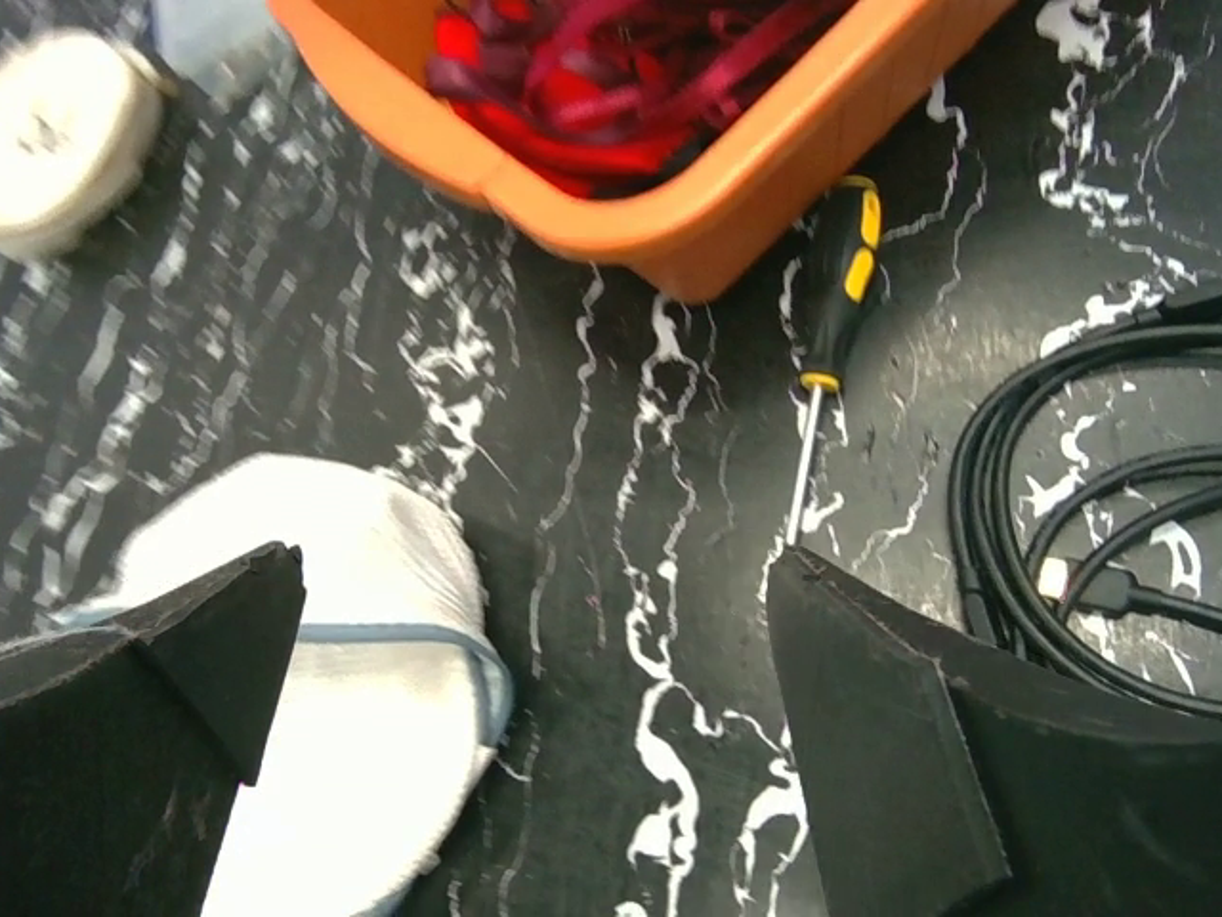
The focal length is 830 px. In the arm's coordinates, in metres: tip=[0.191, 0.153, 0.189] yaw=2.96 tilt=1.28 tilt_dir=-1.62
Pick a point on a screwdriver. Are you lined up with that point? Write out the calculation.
Screwdriver: pixel (837, 268)
Spot straight below the gripper: (740, 678)
Gap right in the image ≈ 0.054 m
Gap up in the image ≈ 0.147 m
Image right, in the arm's axes = (cos(yaw), sin(yaw)) = (cos(2.96), sin(2.96)) = (-0.984, 0.181)
Image up, in the arm's axes = (-sin(yaw), cos(yaw)) = (-0.181, -0.984)
Move = gap right × image right + gap up × image up = 0.054 × (-0.984, 0.181) + 0.147 × (-0.181, -0.984) = (-0.080, -0.135) m
New position = tip + move = (0.191, 0.153) + (-0.080, -0.135) = (0.111, 0.018) m
Length of the move = √((-0.080)² + (-0.135)²) = 0.157 m
Lined up (within 0.02 m)? 0.157 ≥ 0.02, so no
